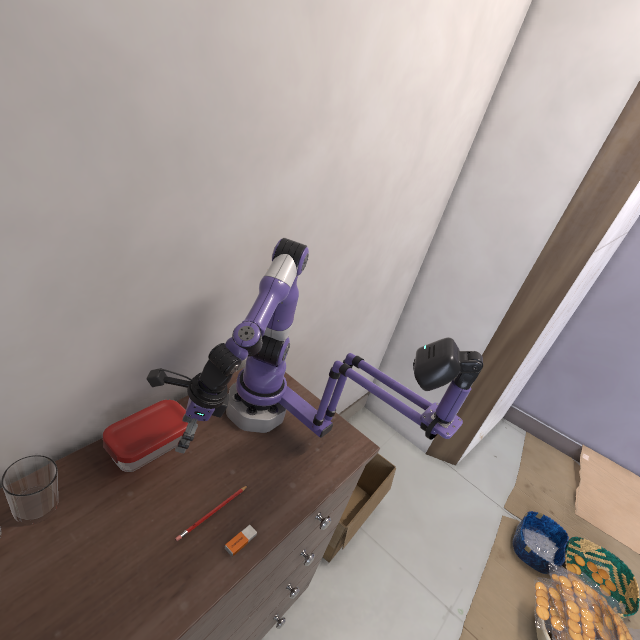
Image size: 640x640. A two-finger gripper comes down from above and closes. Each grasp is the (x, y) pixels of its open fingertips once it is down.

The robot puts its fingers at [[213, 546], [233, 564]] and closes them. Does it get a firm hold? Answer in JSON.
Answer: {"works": false, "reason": "slips"}

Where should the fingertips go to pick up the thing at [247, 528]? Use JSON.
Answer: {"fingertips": [[232, 530], [250, 549]]}

